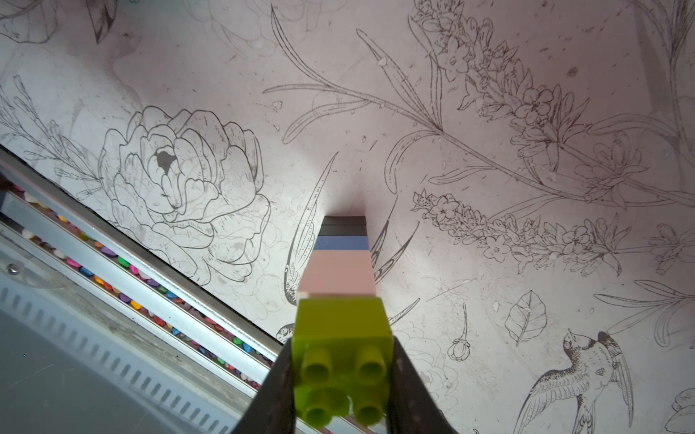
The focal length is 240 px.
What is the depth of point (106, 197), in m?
0.192
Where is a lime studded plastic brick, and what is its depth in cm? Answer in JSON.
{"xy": [344, 338], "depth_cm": 7.0}
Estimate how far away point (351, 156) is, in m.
0.175
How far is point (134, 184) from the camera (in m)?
0.188
